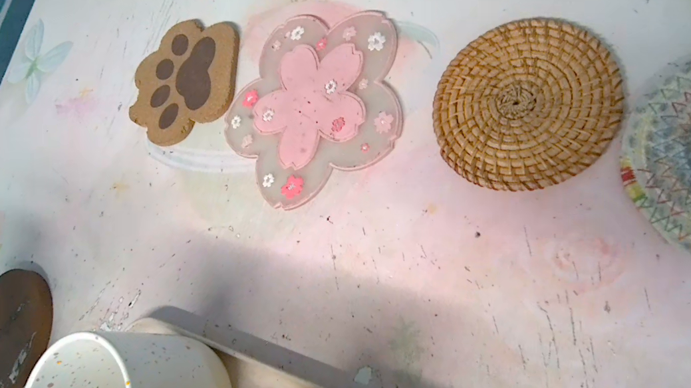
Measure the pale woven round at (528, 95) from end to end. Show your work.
Actual size ≈ 10.8 cm
Opposite edges: (528, 19), (528, 189)
Apparent size = 189 - 19 = 170 px
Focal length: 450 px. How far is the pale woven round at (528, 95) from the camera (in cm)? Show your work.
Depth = focal length * actual size / apparent size = 450 * 10.8 / 170 = 28.6 cm
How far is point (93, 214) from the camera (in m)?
0.429
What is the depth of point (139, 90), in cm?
44.4
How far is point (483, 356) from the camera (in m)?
0.252
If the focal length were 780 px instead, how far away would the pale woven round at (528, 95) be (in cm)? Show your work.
Depth = focal length * actual size / apparent size = 780 * 10.8 / 170 = 49.6 cm
